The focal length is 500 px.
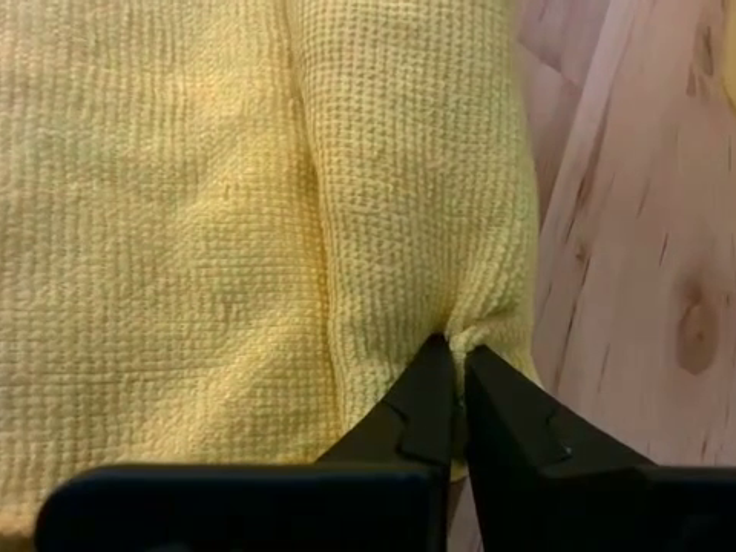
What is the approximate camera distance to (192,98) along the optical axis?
106 millimetres

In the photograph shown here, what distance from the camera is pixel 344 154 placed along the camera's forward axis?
94mm

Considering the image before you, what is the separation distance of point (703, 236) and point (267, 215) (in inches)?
4.87

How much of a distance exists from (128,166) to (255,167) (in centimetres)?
2.4

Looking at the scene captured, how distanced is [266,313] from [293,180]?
28 millimetres

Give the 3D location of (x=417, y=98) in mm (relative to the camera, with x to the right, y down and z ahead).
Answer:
(10, -34, 96)

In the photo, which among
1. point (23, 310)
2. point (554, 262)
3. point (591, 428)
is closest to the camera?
point (591, 428)

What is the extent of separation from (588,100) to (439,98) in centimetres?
6.3

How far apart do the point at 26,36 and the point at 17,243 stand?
0.040 metres

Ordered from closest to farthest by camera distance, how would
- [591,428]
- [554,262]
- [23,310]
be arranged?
[591,428], [23,310], [554,262]

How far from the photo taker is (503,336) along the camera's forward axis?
0.312 ft

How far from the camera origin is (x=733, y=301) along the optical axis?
0.443ft

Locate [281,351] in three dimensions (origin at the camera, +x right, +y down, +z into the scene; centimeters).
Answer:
(-1.6, 1.4, 9.6)

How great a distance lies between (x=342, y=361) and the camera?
93 mm

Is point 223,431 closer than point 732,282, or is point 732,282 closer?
point 223,431

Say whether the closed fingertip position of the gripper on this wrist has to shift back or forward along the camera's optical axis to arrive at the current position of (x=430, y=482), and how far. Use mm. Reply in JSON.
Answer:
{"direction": "back", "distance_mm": 72}

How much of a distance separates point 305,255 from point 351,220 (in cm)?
1.4

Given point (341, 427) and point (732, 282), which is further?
point (732, 282)

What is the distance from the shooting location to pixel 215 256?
0.099m

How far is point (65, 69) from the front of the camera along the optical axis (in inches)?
3.93

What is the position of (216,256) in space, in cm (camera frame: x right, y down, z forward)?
(-2.9, -0.4, 9.9)

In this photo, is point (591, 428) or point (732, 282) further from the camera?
point (732, 282)

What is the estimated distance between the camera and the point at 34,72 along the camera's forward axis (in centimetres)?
9.8

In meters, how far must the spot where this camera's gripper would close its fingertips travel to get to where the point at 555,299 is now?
0.029

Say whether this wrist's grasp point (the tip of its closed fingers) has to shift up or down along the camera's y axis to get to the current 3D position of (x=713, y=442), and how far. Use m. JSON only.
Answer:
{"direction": "down", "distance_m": 0.024}

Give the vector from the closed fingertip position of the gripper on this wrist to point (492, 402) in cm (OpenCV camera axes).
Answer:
(-0.2, 0.0, -3.4)

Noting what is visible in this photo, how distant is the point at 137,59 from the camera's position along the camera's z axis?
105mm
